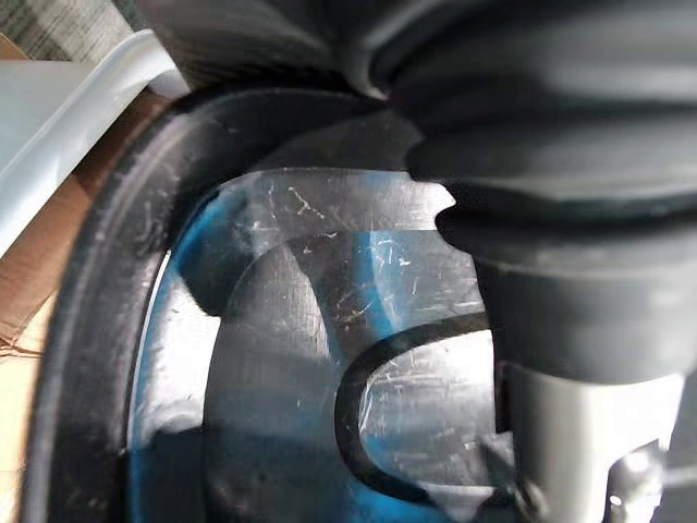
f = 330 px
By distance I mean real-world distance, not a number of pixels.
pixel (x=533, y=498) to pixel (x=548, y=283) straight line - 4.2cm
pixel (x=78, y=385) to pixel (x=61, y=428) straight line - 0.9cm
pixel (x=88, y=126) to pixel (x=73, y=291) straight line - 25.5cm
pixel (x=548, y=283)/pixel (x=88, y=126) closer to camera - Pixel (x=548, y=283)
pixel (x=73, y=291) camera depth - 6.9cm
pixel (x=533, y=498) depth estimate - 6.0cm
